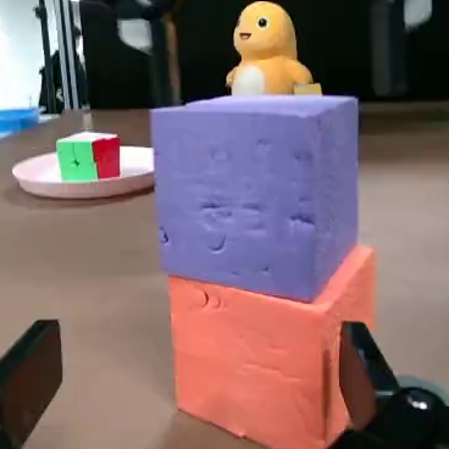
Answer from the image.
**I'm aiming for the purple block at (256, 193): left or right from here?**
I'm going with right.

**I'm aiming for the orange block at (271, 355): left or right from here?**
I'm going with right.

